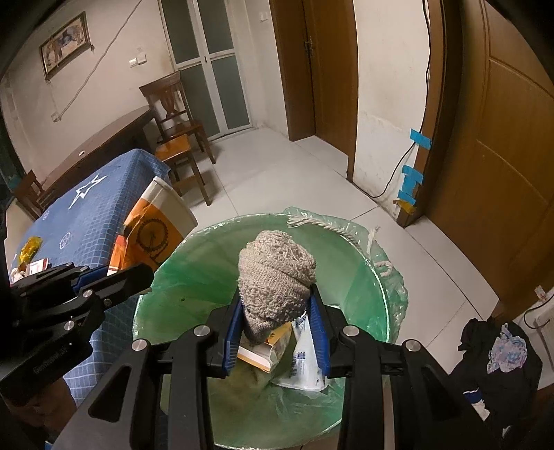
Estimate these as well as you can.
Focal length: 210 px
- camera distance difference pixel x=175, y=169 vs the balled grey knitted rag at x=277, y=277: 5 ft.
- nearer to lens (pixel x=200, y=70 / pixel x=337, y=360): Pixel x=337, y=360.
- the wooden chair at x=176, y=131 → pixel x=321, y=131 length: 5 ft.
